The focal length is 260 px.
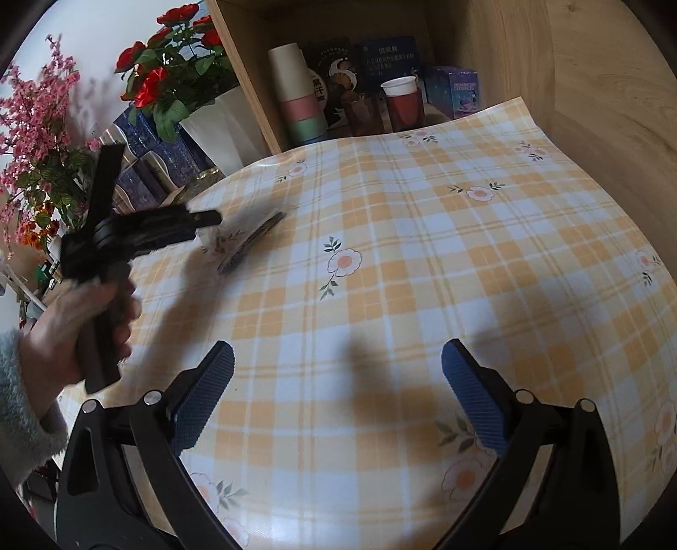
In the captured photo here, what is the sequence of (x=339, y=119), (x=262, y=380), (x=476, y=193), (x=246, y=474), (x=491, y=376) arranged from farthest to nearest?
(x=339, y=119) > (x=476, y=193) > (x=262, y=380) > (x=246, y=474) > (x=491, y=376)

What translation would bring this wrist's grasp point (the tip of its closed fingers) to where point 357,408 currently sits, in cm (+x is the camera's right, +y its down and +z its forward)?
(1.0, 4.8, 1.6)

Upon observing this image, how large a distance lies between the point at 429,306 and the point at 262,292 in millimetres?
146

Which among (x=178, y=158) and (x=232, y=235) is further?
(x=178, y=158)

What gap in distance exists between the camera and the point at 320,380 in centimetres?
16.4

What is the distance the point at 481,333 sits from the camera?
6.00 inches

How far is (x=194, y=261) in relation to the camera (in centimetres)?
30.3

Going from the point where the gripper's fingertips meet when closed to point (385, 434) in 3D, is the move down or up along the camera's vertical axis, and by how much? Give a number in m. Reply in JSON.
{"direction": "down", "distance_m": 0.059}

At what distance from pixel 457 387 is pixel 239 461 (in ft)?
0.493

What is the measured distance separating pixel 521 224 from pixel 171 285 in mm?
403

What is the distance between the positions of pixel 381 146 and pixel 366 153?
0.108 ft

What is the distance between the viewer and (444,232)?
0.218 meters

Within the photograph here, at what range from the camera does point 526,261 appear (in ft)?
0.571

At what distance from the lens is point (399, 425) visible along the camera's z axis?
5.15 inches

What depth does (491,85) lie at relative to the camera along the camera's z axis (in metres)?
0.329

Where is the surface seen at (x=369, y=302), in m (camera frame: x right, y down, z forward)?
(0.023, 0.023, 0.194)

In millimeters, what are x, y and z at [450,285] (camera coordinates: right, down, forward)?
(83, 11, 183)

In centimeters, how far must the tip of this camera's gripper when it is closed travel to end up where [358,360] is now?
4.5

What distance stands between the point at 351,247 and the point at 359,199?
75 millimetres

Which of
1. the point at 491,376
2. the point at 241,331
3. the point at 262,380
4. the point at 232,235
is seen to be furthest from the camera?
the point at 232,235

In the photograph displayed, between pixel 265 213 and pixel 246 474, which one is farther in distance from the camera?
pixel 265 213

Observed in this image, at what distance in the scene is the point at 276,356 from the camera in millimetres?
185

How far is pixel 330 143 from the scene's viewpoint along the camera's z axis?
0.406 meters

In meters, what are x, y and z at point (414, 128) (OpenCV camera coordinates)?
(0.136, -0.259, 0.409)

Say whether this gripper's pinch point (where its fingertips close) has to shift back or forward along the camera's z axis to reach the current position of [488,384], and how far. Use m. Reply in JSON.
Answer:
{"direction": "back", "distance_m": 0.058}

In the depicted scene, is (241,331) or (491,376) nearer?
(491,376)

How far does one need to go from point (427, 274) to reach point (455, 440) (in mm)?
123
